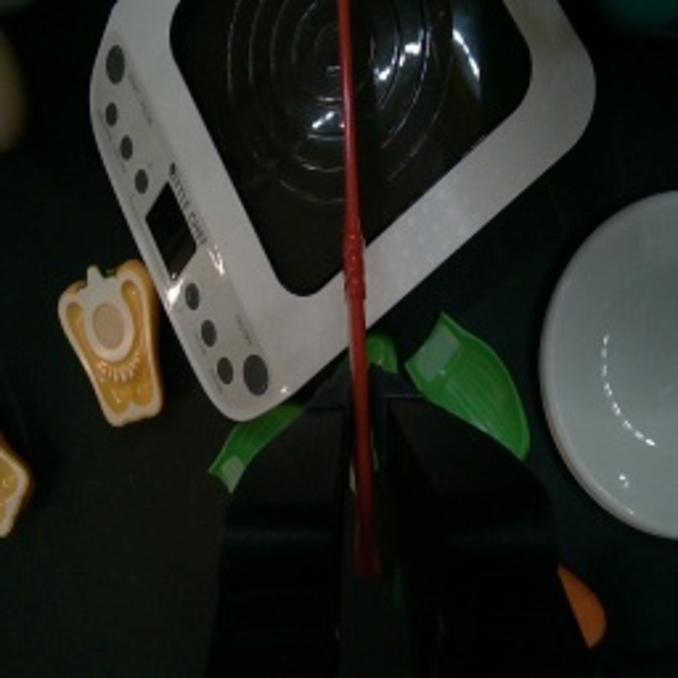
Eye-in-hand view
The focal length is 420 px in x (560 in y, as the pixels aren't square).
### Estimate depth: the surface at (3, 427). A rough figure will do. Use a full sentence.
Measured from the camera, the surface at (3, 427) is 24 cm away.

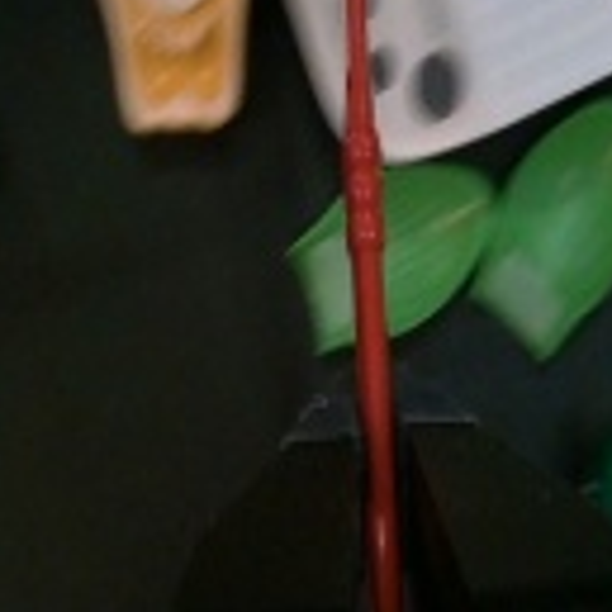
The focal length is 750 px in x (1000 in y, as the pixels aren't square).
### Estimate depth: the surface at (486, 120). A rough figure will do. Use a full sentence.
Measured from the camera, the surface at (486, 120) is 19 cm away.

